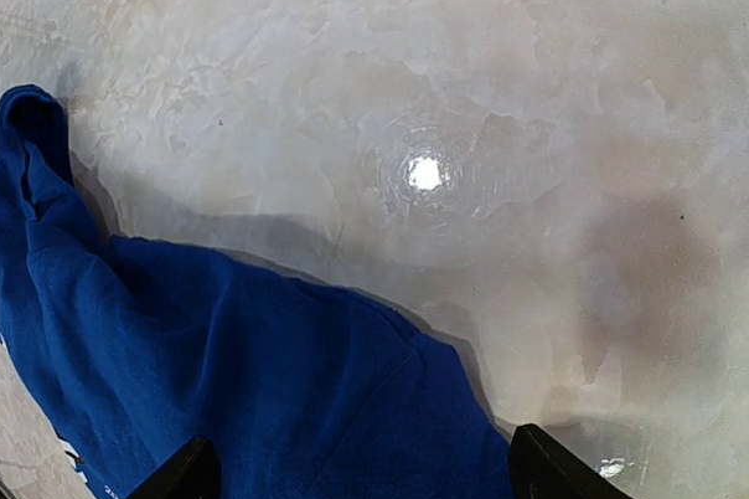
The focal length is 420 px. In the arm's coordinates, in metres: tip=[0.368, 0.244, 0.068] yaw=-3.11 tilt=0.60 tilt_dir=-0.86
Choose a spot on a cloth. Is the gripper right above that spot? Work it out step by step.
Cloth: pixel (345, 422)
Going straight down, the gripper lands at: (377, 434)
Gap right in the image ≈ -0.009 m
Gap up in the image ≈ 0.003 m
Image right, in the arm's axes = (cos(yaw), sin(yaw)) = (cos(-3.11), sin(-3.11)) = (-1.000, -0.032)
Image up, in the arm's axes = (-sin(yaw), cos(yaw)) = (0.032, -1.000)
Move = gap right * image right + gap up * image up = -0.009 * (-1.000, -0.032) + 0.003 * (0.032, -1.000) = (0.009, -0.003) m
Goal = tip + move = (0.368, 0.244) + (0.009, -0.003) = (0.377, 0.241) m
Distance to move = sqrt(0.009^2 + (-0.003)^2) = 0.009 m
Lined up (within 0.02 m)? 0.009 < 0.02, so yes
